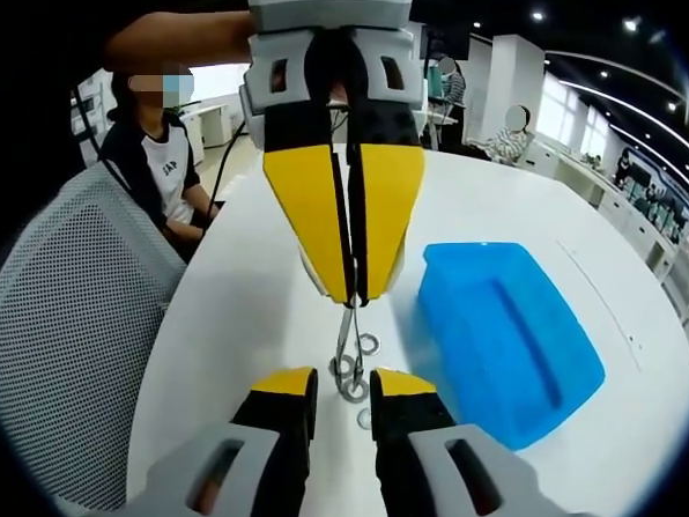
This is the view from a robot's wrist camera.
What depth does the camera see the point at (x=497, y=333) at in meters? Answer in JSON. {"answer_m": 0.185}
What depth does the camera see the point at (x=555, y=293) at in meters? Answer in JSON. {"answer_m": 0.157}
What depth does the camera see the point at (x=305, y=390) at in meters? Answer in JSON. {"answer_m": 0.088}
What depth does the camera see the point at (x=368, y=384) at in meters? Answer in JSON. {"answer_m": 0.155}
